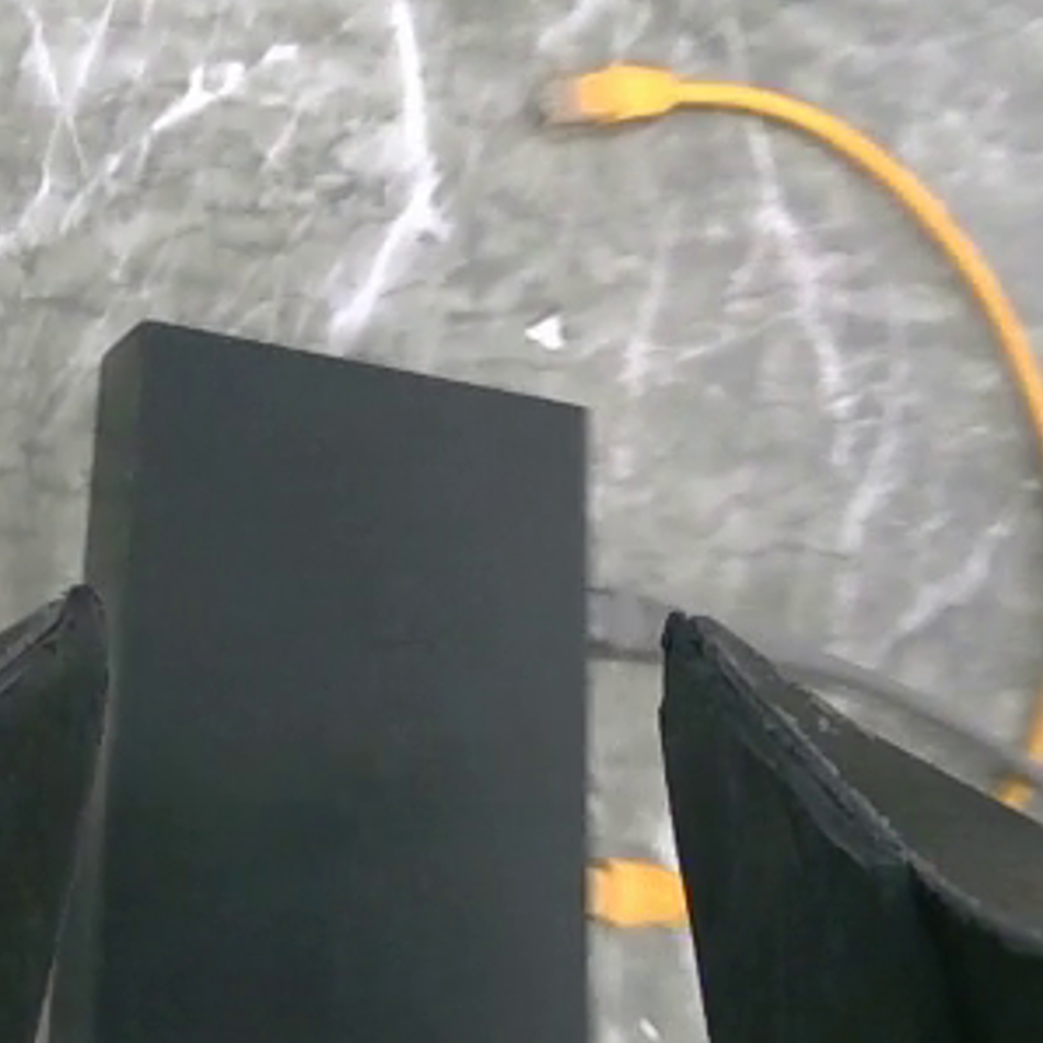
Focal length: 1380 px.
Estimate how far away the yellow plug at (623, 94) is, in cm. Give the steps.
Physical size ~ 3.6 cm
Edge pixels: (544, 94), (680, 94)
Size in pixels = 680 - 544 = 136 px
Distance = focal length * physical size / size in pixels = 1380 * 3.6 / 136 = 36.5 cm
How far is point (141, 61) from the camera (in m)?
0.286
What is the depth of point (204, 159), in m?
0.288
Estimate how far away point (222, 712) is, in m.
0.239
